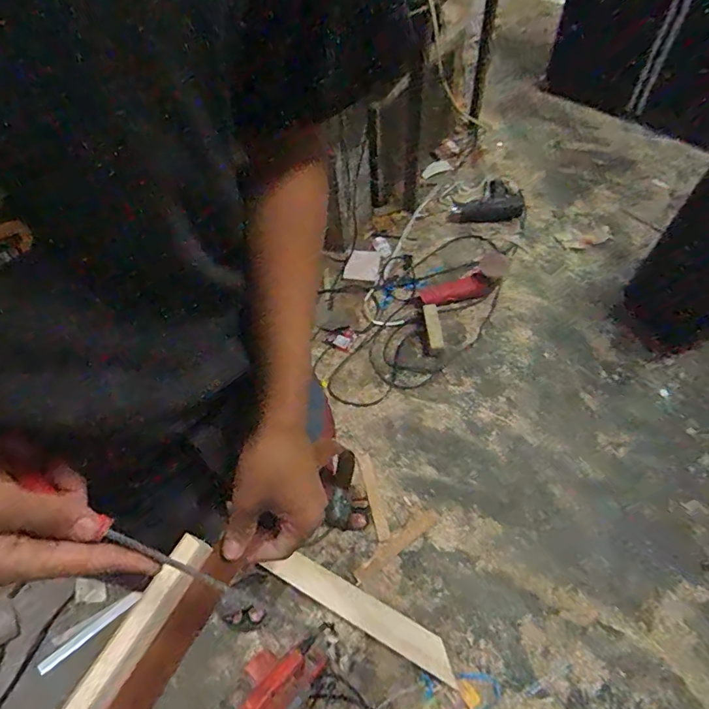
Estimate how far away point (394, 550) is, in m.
1.221
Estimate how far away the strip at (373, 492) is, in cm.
129.2
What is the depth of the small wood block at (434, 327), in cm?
155.4
